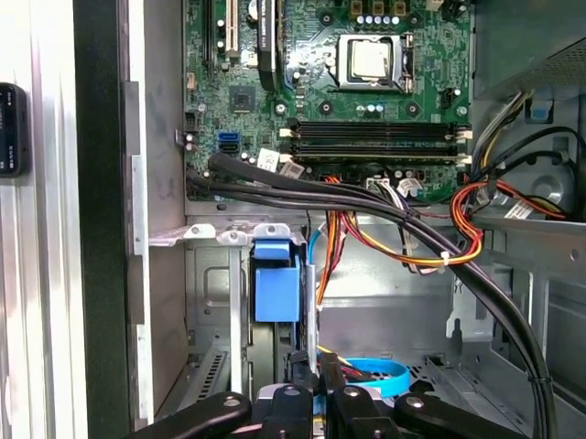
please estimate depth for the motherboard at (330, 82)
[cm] Maybe 30.8 centimeters.
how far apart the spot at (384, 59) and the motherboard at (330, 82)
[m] About 0.048 meters.
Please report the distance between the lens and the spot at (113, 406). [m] It's 0.159 meters away.
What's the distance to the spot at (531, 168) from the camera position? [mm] About 328 millimeters from the camera.
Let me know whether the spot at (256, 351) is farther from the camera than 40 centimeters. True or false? false
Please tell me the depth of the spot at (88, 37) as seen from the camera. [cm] Its depth is about 15.0 centimeters.
